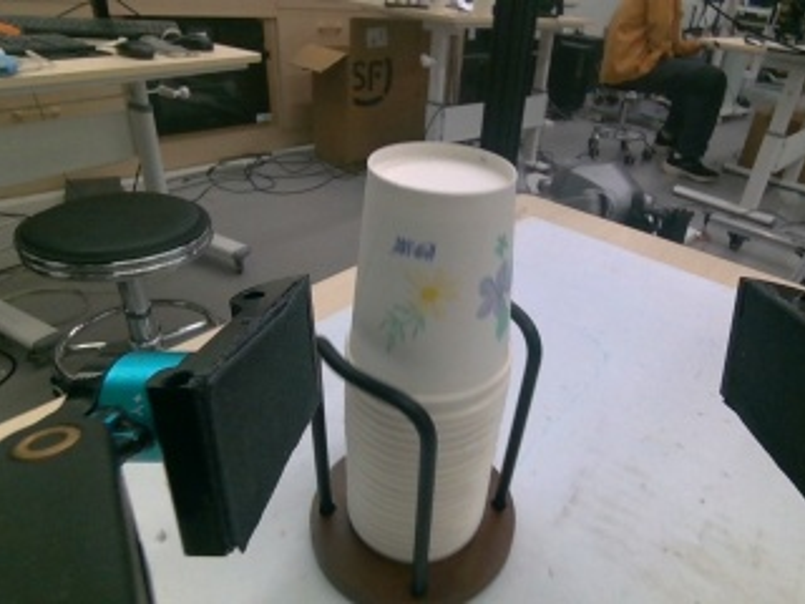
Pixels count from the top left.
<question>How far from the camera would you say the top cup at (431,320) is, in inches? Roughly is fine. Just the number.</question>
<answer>8</answer>
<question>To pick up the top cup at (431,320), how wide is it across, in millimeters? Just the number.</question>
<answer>56</answer>
